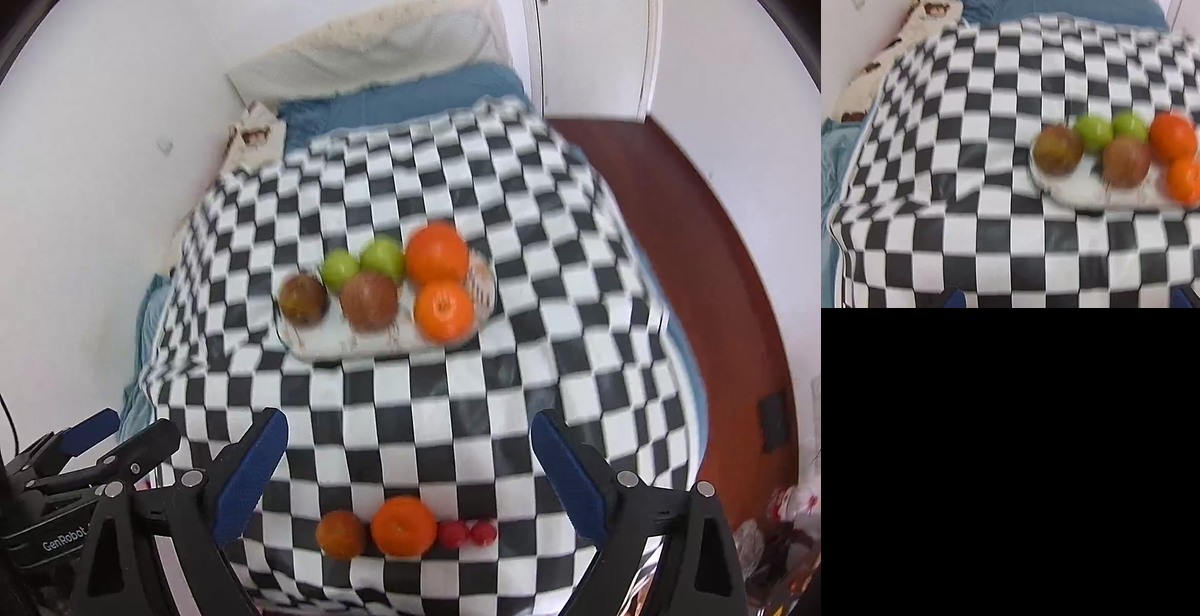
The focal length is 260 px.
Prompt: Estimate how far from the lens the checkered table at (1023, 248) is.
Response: ~27.4 centimetres

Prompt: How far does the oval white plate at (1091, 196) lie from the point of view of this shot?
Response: ~32.0 centimetres

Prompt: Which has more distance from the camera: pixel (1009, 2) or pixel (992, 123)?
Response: pixel (1009, 2)

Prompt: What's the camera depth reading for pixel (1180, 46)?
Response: ~43.6 centimetres

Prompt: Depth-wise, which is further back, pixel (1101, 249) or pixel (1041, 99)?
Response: pixel (1041, 99)

